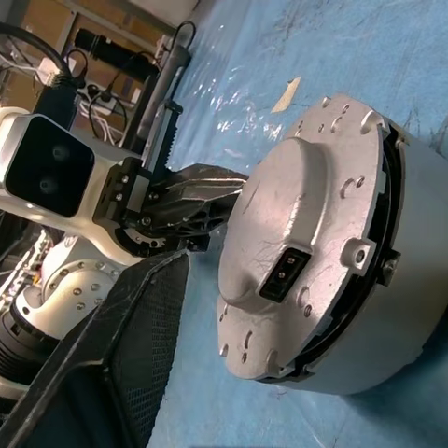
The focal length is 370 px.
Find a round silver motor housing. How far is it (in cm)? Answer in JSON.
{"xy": [341, 261], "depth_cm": 8.0}
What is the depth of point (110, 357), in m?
0.059
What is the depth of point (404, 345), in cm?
9.1
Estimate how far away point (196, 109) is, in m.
0.496
